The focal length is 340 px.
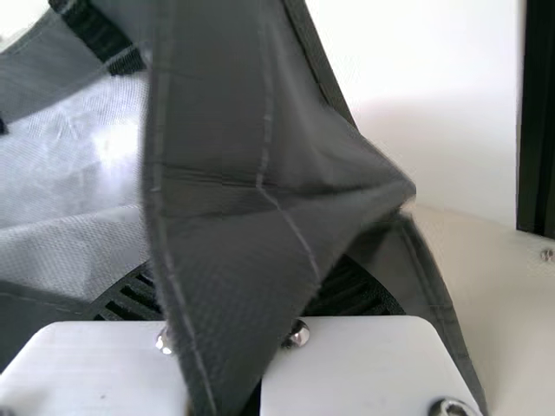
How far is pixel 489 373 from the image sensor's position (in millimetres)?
297

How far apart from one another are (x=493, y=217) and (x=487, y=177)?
64mm

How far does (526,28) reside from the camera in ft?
0.71

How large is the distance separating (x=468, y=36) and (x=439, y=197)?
209 millimetres

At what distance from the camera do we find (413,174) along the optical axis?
41.3 centimetres

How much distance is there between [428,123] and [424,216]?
5.42 inches

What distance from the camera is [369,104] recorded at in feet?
1.21

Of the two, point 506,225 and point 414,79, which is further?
point 506,225

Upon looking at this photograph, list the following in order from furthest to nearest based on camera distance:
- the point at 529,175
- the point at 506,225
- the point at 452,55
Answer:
the point at 506,225, the point at 529,175, the point at 452,55

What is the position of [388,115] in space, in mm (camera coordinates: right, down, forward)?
(118, -98, 363)

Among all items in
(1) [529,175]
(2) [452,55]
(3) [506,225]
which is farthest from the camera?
(3) [506,225]

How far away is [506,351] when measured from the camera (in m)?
0.30

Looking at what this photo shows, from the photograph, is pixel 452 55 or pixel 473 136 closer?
pixel 452 55

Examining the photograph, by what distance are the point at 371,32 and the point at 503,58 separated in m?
0.11

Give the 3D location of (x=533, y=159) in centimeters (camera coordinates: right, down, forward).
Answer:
(21.7, -4.1, 28.6)

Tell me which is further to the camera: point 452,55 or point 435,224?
point 435,224

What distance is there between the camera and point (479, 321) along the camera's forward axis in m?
0.33

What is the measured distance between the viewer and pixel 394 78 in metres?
0.32

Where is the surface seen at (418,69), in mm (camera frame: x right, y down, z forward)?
(122, -120, 294)

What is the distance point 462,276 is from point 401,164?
144mm

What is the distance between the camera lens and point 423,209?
0.43 meters

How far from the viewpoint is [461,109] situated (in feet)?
0.97

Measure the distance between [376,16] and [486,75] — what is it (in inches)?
3.92
